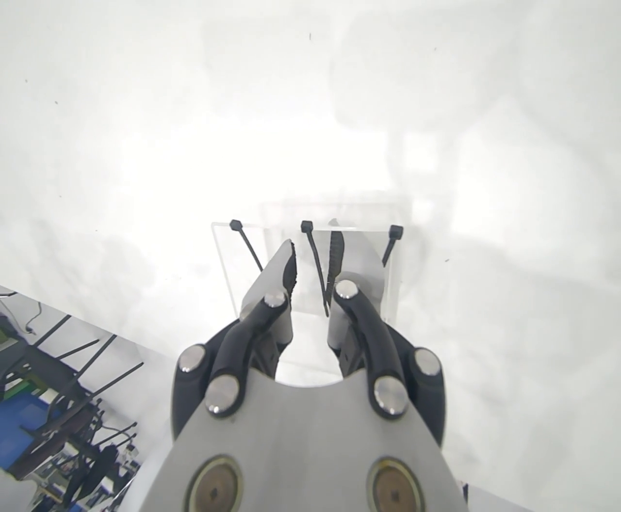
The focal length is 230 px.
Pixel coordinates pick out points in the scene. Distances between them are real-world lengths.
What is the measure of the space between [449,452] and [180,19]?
366 mm

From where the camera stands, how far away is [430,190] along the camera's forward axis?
11.3cm

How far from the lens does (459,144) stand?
101 millimetres

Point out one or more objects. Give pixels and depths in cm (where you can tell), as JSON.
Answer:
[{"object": "tabletop", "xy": [145, 144], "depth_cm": 15.2}, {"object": "clear stand", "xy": [232, 277]}]

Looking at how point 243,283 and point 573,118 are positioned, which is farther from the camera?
point 243,283

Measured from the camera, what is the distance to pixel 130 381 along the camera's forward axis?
2.271m

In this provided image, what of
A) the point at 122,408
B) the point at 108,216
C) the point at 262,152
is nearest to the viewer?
the point at 262,152

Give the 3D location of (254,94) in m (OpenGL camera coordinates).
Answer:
(-0.032, 0.080, -0.117)

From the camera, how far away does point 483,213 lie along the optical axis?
110 mm

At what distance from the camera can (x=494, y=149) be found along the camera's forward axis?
0.098 meters

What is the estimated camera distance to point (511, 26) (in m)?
0.080

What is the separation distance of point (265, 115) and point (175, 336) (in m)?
0.258

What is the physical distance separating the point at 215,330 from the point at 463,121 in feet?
0.827

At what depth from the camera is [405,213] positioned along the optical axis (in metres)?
0.121

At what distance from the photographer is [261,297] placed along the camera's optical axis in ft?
0.291

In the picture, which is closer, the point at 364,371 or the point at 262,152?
the point at 364,371

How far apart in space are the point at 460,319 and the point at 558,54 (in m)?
0.131

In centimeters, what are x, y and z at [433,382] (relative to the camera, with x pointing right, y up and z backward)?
(3.4, -4.0, -6.3)
